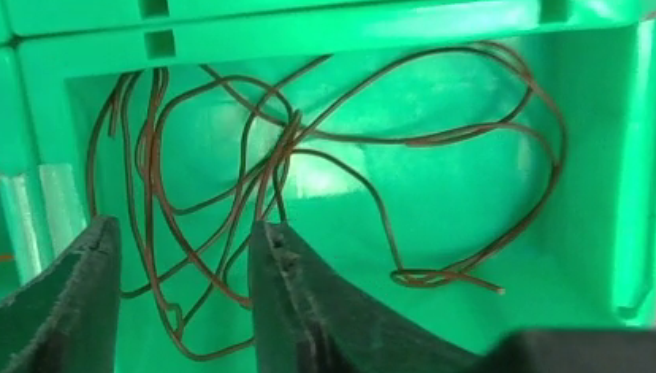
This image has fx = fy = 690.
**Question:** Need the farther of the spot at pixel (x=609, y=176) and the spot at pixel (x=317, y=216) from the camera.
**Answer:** The farther one is the spot at pixel (x=317, y=216).

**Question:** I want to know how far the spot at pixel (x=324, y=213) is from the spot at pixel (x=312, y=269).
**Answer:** Roughly 5.8 inches.

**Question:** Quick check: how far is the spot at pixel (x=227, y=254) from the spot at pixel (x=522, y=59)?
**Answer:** Just about 4.8 inches.

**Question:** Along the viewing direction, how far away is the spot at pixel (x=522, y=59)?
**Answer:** The depth is 9.4 inches.

